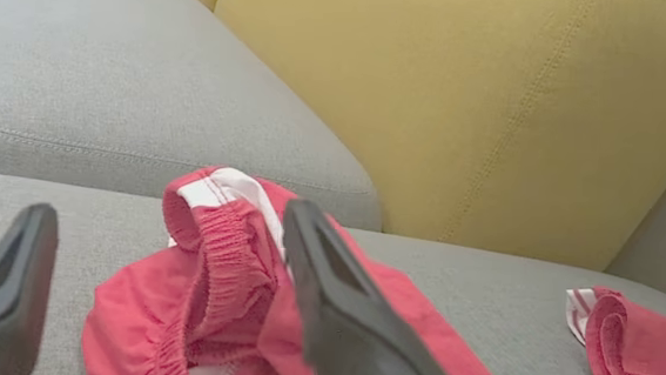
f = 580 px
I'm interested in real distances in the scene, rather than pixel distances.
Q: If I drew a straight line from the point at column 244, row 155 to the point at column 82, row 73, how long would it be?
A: 0.222 m
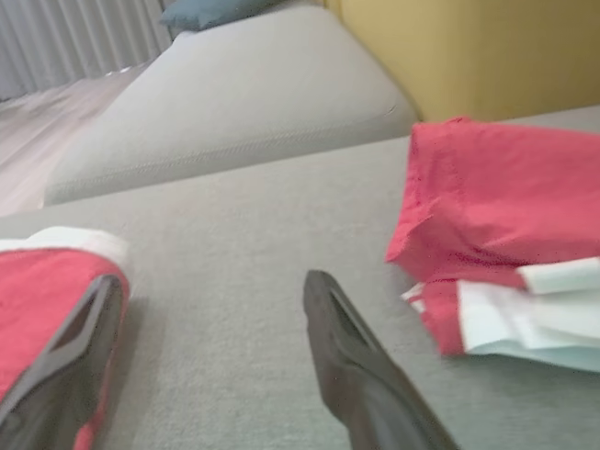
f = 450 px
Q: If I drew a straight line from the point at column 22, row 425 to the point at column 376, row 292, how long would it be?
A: 0.192 m
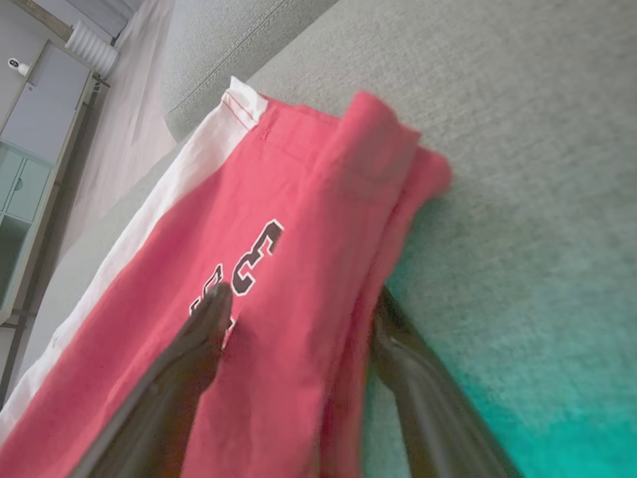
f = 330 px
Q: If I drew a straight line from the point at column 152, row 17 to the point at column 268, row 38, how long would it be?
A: 2.878 m
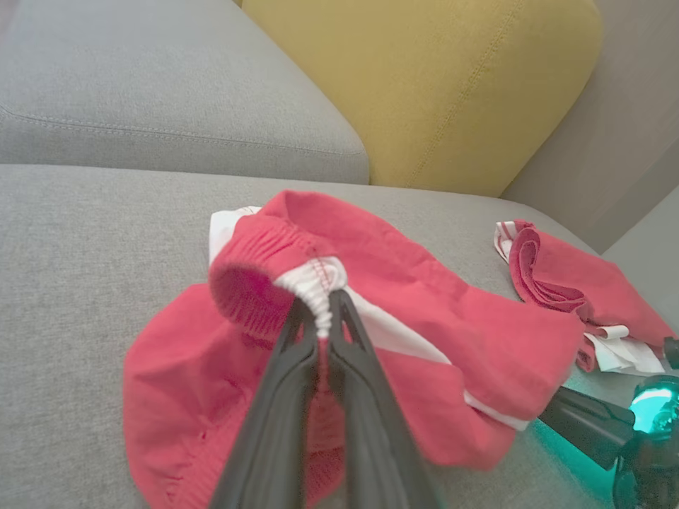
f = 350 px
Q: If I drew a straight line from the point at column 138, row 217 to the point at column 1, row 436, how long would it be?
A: 0.158 m
